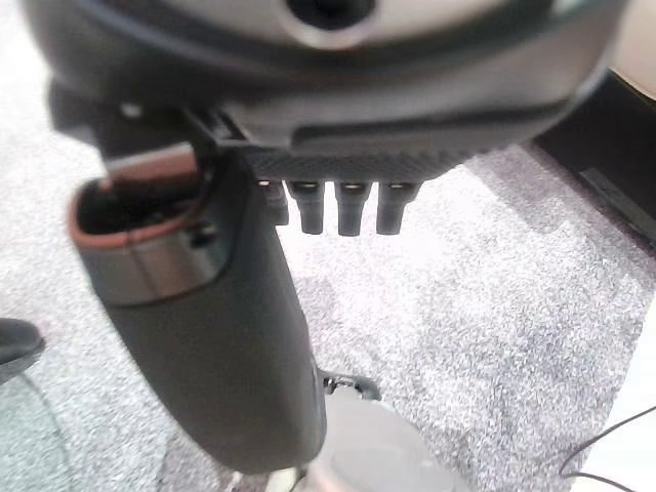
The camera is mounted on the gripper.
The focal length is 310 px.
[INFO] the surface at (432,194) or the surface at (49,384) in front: surface at (49,384)
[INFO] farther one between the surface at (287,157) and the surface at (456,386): surface at (456,386)
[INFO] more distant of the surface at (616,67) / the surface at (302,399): surface at (616,67)
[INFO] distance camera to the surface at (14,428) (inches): 16.1
